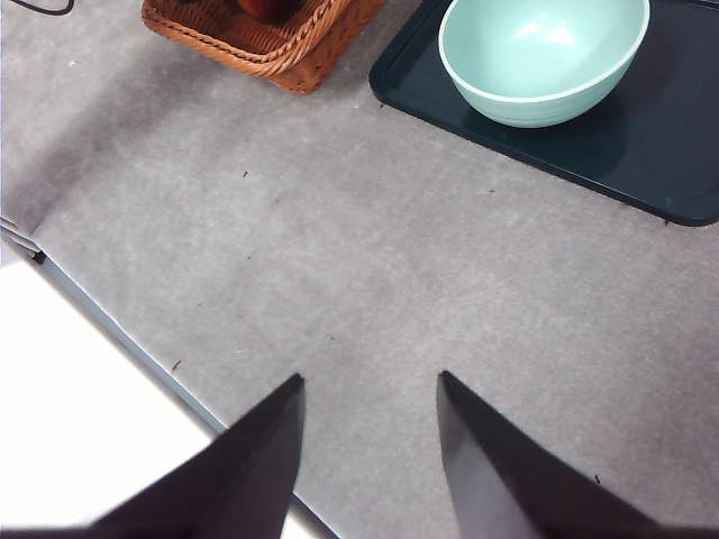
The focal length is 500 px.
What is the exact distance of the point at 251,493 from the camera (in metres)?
0.08

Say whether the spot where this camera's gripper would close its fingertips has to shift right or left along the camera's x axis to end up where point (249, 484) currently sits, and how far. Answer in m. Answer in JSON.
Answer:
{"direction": "left", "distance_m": 0.020}

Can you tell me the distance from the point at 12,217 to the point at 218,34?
26.0cm

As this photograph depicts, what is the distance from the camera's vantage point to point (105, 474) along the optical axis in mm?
341

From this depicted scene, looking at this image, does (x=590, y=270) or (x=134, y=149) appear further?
(x=134, y=149)

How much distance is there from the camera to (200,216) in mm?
409

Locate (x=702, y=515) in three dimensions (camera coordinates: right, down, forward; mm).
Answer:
(157, 117, 238)

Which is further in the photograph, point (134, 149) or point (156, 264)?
point (134, 149)

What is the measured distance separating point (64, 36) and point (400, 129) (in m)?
0.45

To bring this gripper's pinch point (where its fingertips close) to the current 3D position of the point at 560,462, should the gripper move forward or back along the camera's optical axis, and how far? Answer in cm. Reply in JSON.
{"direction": "back", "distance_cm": 4.1}

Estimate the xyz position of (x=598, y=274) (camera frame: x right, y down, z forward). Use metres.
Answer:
(0.134, 0.004, 0.296)

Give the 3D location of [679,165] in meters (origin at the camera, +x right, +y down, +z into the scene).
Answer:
(0.185, -0.061, 0.303)

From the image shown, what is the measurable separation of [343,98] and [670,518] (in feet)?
1.15

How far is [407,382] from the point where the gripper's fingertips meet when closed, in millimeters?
188

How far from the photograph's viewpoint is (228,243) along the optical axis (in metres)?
0.39

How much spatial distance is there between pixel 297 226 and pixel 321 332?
0.286 feet

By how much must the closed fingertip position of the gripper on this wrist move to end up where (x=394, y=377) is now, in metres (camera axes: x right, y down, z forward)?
(0.015, 0.037, 0.185)

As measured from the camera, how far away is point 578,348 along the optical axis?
0.931ft

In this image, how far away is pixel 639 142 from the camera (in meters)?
0.32

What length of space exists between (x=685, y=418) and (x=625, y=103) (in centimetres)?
19.8

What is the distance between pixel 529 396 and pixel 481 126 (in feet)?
0.62

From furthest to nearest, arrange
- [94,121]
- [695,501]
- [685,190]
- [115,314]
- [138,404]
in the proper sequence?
[94,121] → [115,314] → [138,404] → [685,190] → [695,501]

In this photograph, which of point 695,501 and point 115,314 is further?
point 115,314

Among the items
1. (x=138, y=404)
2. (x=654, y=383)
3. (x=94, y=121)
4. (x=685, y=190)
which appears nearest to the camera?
(x=654, y=383)

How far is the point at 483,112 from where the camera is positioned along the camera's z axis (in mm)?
324

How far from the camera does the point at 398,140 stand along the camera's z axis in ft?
1.24

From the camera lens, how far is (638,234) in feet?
0.98
